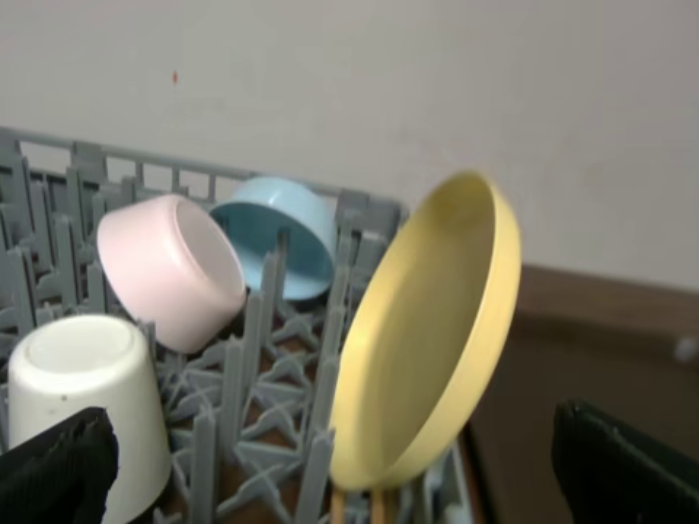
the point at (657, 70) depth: 548 mm.
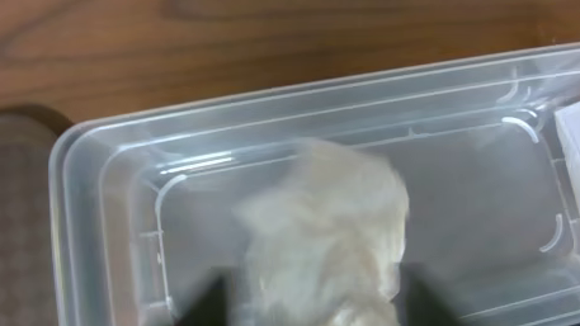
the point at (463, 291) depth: 281 mm.
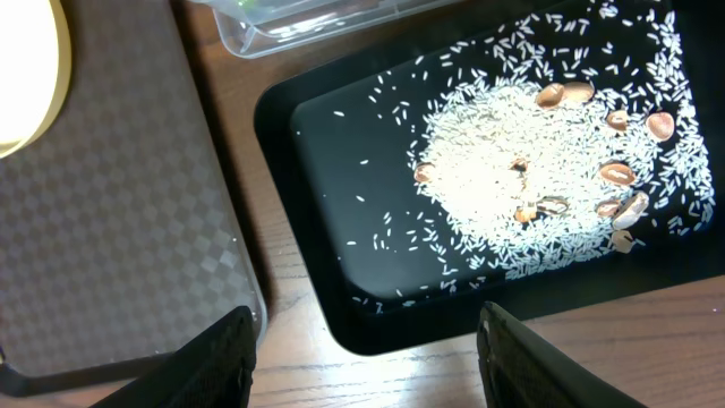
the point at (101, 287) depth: 314 mm.
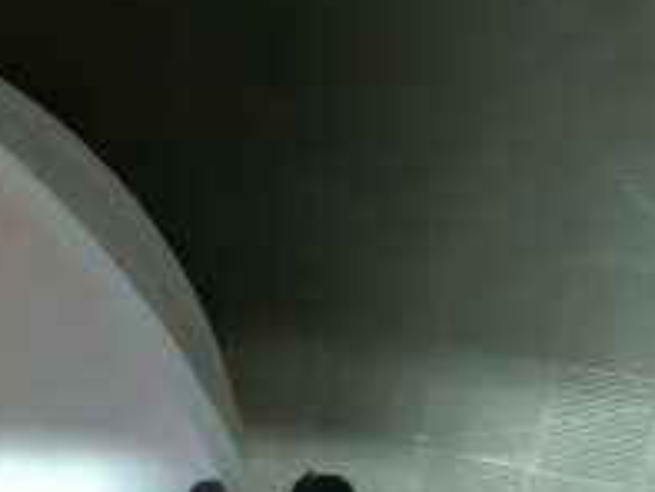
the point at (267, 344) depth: 122 mm.
